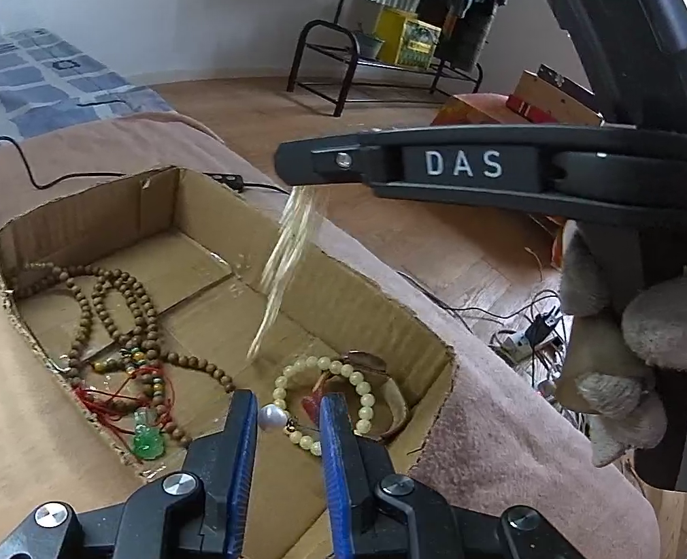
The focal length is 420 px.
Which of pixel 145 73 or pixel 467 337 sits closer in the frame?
pixel 467 337

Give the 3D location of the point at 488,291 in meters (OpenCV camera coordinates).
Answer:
(0.383, 0.027, 1.056)

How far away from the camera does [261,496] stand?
196 mm

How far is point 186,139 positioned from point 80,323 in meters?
0.332

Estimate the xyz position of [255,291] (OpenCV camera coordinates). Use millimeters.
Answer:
(-66, 9, 312)

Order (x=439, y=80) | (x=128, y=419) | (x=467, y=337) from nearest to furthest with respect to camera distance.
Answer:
(x=128, y=419)
(x=467, y=337)
(x=439, y=80)

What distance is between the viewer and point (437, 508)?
0.240 ft

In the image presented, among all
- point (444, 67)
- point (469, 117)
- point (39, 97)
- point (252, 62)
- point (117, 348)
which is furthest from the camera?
point (444, 67)

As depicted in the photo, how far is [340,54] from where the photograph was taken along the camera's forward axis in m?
1.737

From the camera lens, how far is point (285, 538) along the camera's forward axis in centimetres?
18.3

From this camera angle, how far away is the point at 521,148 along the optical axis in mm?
75

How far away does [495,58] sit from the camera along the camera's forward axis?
2.640 metres

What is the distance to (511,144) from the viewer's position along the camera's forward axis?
0.077m

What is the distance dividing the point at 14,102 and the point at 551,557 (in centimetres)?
79.5

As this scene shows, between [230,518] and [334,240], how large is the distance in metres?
0.365

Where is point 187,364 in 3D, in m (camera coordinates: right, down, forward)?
(-0.095, 0.052, 0.242)

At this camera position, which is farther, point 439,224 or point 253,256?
point 439,224

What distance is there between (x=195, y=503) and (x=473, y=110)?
1614 mm

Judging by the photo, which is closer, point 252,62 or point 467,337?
point 467,337

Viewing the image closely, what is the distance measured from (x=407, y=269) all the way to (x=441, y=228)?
297 millimetres

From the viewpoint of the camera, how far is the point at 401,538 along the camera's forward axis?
0.069 meters

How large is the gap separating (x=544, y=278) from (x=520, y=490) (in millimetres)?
1115

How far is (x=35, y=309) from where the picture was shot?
0.224m
